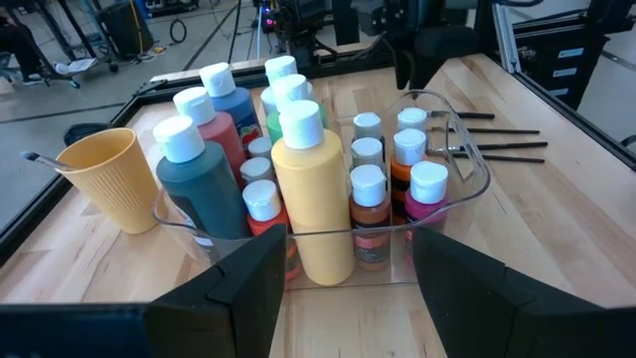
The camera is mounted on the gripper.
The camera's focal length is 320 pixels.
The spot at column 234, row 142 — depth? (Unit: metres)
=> 0.274 metres
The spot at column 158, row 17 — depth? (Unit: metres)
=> 4.641 metres
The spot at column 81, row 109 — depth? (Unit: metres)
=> 2.950 metres
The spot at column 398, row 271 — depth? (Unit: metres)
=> 0.273 metres
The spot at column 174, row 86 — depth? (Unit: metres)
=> 0.717 metres
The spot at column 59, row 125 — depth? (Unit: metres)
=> 2.763 metres
